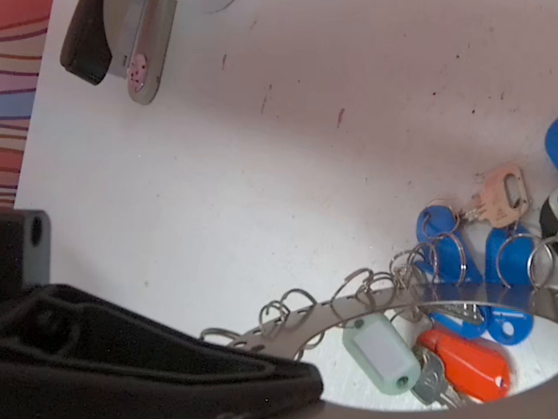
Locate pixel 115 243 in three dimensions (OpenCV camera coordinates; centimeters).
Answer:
(-12.1, 2.5, 47.6)

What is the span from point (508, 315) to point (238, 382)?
12.4 centimetres

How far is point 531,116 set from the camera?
0.21m

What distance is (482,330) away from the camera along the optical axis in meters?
0.21

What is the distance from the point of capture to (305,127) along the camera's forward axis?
0.32 meters

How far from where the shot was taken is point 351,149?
29.0 cm

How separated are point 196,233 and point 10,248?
0.24 meters

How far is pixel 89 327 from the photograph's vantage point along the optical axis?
0.16m

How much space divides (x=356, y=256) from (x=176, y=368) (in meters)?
0.14

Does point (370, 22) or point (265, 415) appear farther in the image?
point (370, 22)

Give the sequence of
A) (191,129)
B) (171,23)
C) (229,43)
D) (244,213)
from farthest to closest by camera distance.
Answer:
(171,23), (191,129), (229,43), (244,213)

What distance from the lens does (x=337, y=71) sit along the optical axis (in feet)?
0.99

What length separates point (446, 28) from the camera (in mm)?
249

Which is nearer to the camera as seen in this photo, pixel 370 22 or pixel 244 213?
pixel 370 22

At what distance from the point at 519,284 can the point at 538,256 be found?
0.01 m

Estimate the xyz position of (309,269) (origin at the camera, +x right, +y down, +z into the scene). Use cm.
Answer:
(1.9, 3.1, 30.8)

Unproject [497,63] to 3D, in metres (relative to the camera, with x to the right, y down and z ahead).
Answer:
(0.098, -0.062, 0.226)

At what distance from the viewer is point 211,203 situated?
1.258ft

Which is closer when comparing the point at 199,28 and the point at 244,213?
the point at 244,213

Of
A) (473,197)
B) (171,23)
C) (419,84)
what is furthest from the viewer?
(171,23)

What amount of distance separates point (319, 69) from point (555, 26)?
0.466 ft

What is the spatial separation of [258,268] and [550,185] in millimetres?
189

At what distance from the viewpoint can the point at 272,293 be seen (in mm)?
328
